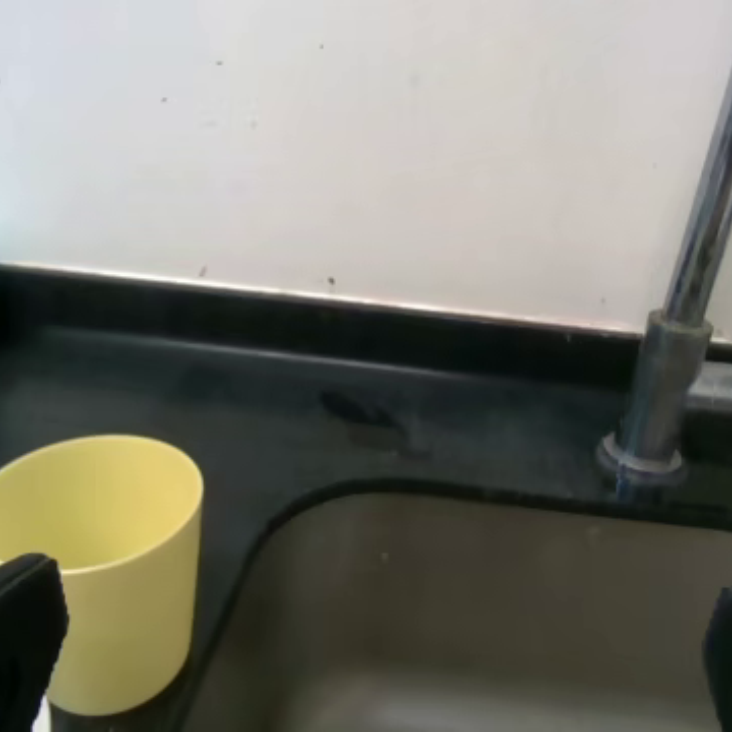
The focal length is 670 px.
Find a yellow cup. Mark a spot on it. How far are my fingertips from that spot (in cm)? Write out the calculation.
Where the fingertips would meet: at (392, 571), depth ~ 9.8 cm
Yellow cup: at (92, 501), depth ~ 26.3 cm
Forward = object depth - fingertip depth = 26.3 - 9.8 = 16.5 cm
Right of the fingertips ~ -11.8 cm
Down from the fingertips ~ 2.1 cm
Straight-line distance = sqrt(forward**2 + right**2 + down**2) = sqrt(16.5**2 + (-11.8)**2 + 2.1**2) = 20.4 cm
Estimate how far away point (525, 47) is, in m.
0.436
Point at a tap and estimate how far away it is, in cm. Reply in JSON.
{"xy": [680, 385], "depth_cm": 39.8}
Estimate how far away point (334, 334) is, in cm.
51.0
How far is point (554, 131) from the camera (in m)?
0.457
